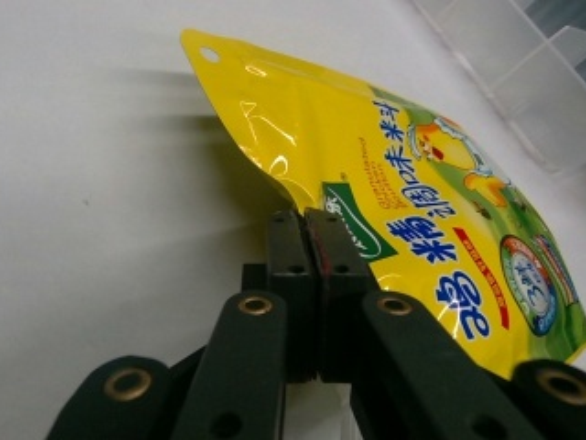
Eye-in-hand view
Operator: Does this frame include the pouch? Reply YES or NO.
Robot: YES
Operator: Give the pixel coordinates of the bin.
Robot: (568, 83)
